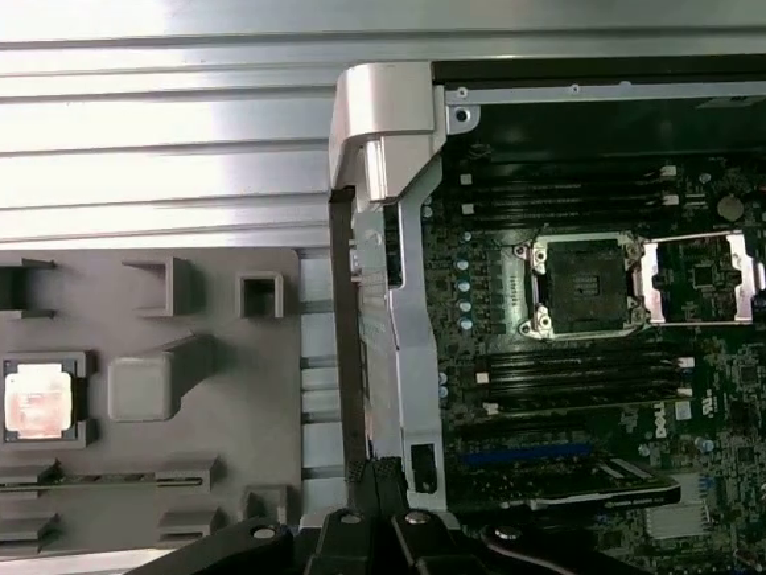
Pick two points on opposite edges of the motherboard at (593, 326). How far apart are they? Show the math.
True size ~ 26.5 cm
Edges: (593, 163), (593, 536)
Size in pixels = 536 - 163 = 373 px
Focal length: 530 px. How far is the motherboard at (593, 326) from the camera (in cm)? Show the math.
Distance from the camera = focal length * true size / size in pixels = 530 * 26.5 / 373 = 37.7 cm
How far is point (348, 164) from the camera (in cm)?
26.5
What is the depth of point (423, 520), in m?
0.113
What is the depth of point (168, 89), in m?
0.379
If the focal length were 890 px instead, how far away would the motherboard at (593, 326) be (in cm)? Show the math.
Distance from the camera = focal length * true size / size in pixels = 890 * 26.5 / 373 = 63.2 cm
